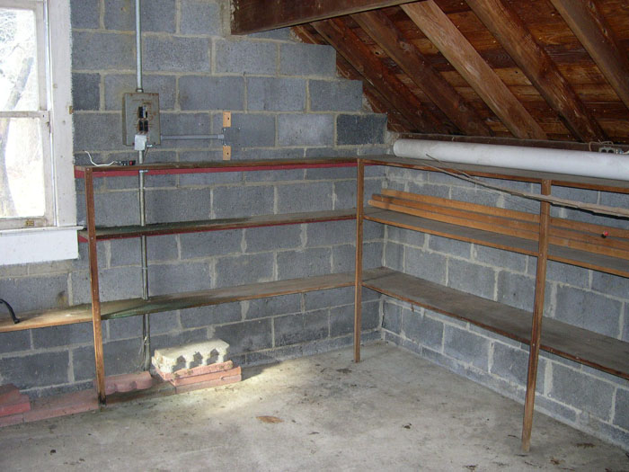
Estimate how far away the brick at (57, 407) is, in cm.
341.9
